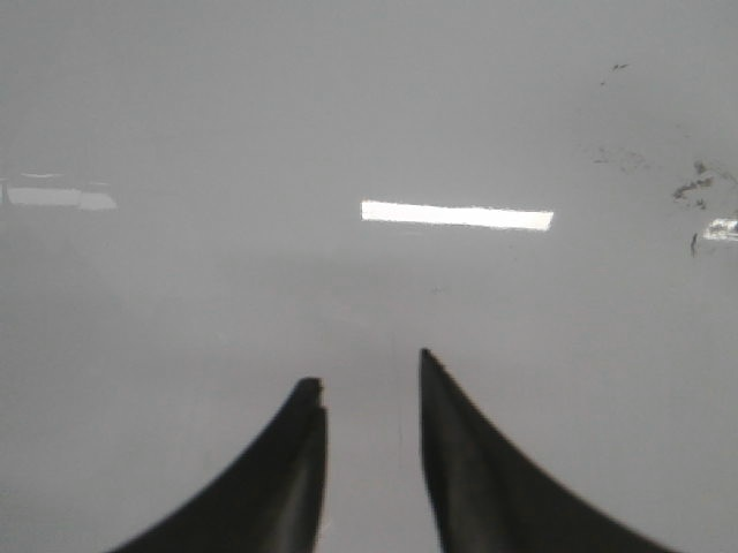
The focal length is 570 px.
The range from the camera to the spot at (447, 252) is 36.1 cm.
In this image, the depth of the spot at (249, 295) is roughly 36.9 cm.
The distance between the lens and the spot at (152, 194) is 37.5 cm.
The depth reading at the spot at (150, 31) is 37.6 cm.
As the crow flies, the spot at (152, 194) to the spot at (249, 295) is 9.3 cm.
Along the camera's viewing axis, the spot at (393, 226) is 36.3 cm out.
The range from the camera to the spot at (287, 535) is 7.3 cm.
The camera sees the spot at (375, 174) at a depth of 36.6 cm.
